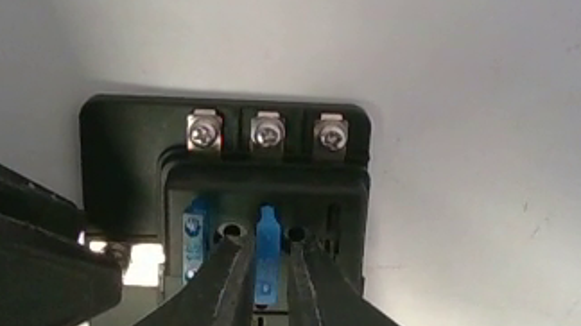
left/right shift for the blue fuse at (268, 235) = Right by 0.002 meters.
